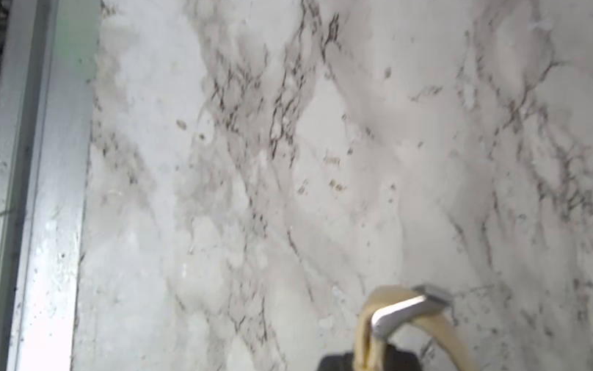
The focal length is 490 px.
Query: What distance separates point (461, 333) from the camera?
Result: 7.6 inches
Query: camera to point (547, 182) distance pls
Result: 8.3 inches
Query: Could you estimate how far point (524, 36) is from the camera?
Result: 8.9 inches
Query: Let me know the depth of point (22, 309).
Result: 8.0 inches
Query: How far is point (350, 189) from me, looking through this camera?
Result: 8.0 inches
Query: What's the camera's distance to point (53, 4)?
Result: 9.2 inches
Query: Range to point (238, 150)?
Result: 8.1 inches
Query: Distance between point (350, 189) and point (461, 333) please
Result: 2.6 inches
